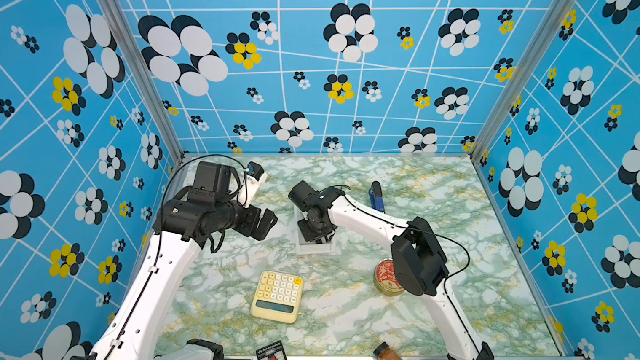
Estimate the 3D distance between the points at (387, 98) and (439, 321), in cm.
73.1
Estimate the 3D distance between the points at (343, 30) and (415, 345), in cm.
88.3
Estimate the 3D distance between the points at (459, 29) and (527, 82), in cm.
29.0
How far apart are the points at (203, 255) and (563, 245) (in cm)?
102.0
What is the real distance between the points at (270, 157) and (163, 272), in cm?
82.4
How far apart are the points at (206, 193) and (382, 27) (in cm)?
70.9
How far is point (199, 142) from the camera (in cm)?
122.5
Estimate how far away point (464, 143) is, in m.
1.214
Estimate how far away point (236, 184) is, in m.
1.137
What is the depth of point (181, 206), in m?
0.494
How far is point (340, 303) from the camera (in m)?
0.863
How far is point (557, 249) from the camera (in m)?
0.860
